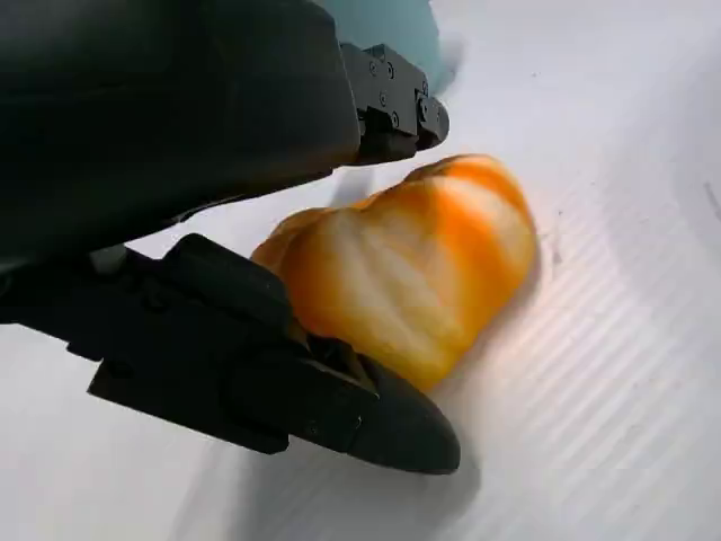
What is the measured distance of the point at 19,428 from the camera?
26.6 cm

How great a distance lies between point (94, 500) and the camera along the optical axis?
0.184m

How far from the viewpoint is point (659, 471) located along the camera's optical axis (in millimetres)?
93

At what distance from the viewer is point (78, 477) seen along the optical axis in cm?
20.1

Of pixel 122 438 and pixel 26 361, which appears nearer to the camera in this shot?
pixel 122 438

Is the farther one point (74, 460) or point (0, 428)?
point (0, 428)

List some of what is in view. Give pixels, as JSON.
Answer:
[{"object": "bread", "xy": [411, 265]}]

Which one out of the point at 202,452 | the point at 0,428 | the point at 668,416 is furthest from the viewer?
the point at 0,428

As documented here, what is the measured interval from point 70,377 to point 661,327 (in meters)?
0.309

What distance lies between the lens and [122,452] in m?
0.195

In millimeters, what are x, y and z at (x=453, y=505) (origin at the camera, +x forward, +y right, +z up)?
(109, 22, -58)

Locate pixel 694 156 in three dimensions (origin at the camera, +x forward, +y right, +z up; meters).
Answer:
(0.135, 0.101, 0.036)

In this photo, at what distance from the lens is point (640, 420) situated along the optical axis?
0.100 meters

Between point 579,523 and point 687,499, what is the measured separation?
0.021 m

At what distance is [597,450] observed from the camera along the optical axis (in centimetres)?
10.1

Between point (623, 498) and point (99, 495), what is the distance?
19.6 centimetres

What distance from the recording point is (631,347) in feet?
0.363

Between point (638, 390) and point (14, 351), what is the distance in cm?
43.6
